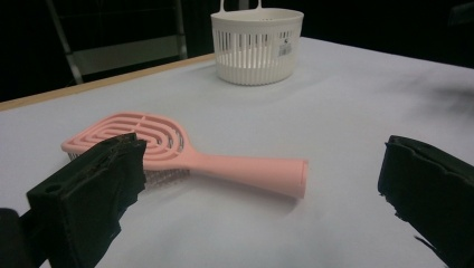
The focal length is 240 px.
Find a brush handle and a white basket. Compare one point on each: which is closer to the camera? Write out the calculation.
Brush handle: at (277, 175), depth ≈ 18.6 cm
White basket: at (255, 34), depth ≈ 35.3 cm
Comparison: 18.6 < 35.3
Answer: brush handle
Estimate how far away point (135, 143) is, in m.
0.082
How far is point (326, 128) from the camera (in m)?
0.296
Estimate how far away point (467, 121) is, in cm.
31.1
